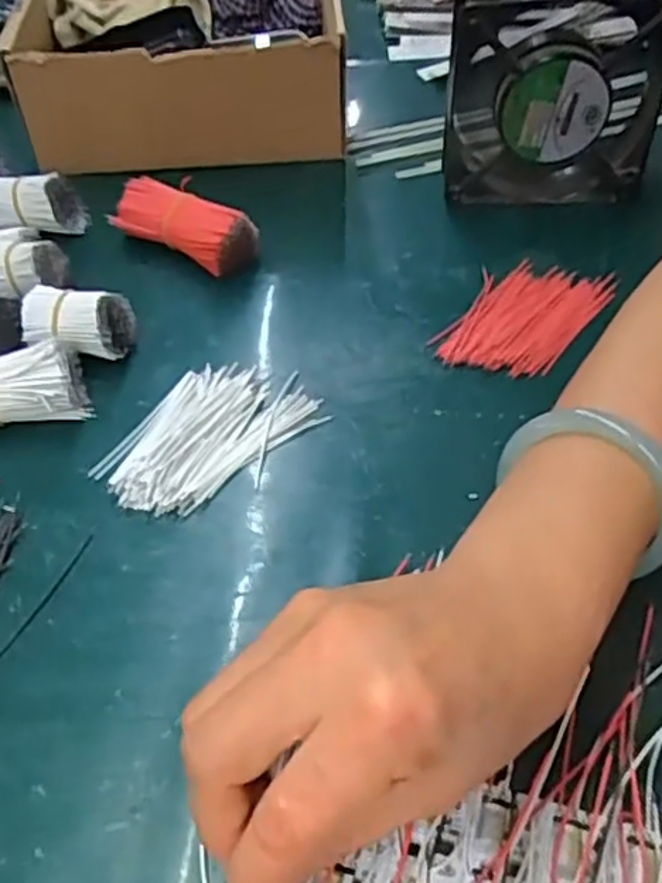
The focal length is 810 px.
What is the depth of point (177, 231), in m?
0.468
